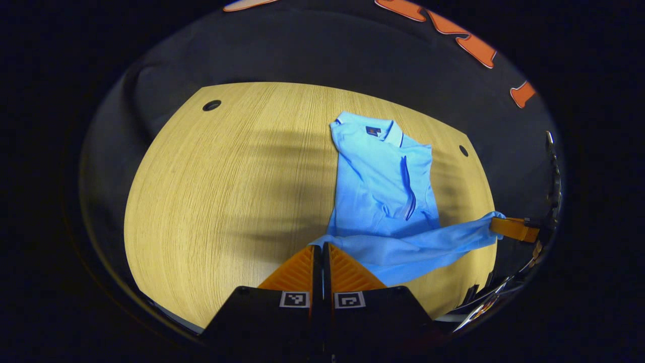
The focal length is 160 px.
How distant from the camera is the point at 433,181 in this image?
324mm

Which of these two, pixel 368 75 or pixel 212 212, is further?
pixel 368 75

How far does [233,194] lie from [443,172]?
0.49 meters

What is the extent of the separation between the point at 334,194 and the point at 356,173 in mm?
61

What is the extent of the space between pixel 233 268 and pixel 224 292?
0.06 m

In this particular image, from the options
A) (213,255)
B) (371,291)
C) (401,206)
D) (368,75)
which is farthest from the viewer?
(368,75)

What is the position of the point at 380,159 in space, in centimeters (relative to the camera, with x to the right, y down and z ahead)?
(11.6, -5.8, 30.4)

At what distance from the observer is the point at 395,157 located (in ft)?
1.03

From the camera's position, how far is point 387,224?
0.25 meters

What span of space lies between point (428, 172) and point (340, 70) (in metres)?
0.39

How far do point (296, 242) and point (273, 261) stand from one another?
0.05 meters

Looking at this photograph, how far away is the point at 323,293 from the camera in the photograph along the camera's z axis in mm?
78

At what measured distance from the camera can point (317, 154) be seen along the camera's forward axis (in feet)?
1.01

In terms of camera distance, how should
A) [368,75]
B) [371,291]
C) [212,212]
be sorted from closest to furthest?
[371,291], [212,212], [368,75]

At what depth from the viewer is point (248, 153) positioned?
28.5 centimetres

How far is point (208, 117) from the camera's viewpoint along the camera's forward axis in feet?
1.03

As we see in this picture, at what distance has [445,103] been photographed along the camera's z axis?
1.232 feet

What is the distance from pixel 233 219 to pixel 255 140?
18.4 centimetres

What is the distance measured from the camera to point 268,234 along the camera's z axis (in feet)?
0.74

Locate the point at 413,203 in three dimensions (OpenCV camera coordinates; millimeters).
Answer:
(171, 41, 267)

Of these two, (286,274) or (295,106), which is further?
(295,106)

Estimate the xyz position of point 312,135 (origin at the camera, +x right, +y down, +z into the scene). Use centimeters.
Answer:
(-2.1, -11.8, 32.7)

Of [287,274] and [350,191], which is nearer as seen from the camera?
[287,274]
